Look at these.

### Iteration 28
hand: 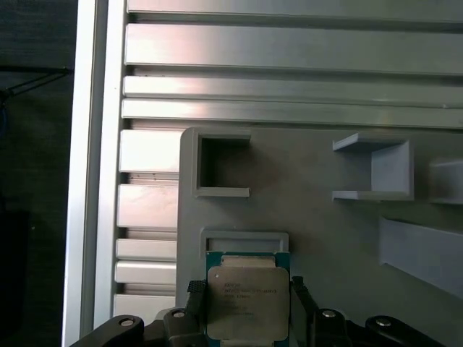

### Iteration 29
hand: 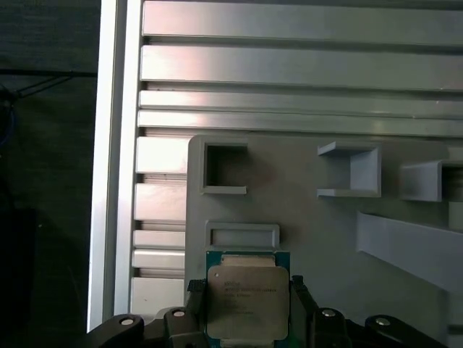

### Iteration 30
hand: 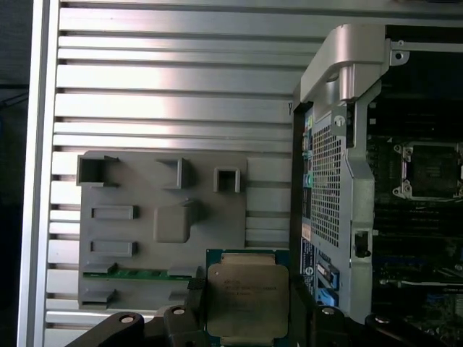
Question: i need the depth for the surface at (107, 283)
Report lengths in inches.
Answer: Somewhere near 14.8 inches.

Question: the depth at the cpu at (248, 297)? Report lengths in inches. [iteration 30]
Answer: 5.9 inches, roughly.

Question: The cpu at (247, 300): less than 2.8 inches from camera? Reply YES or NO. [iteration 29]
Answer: NO.

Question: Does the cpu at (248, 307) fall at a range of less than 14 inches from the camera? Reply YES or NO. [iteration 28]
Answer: YES.

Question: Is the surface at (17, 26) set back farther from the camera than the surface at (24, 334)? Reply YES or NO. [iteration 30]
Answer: YES.

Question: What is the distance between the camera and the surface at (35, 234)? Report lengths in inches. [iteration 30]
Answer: I'd say 15.3 inches.

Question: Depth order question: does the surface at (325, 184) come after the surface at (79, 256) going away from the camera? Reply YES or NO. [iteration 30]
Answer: NO.

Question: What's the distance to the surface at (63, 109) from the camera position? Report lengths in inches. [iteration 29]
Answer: Around 43.8 inches.

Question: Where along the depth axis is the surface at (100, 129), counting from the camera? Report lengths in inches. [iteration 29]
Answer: The surface at (100, 129) sits about 9.7 inches away.

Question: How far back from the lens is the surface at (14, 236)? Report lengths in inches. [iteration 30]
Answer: Its depth is about 47.3 inches.

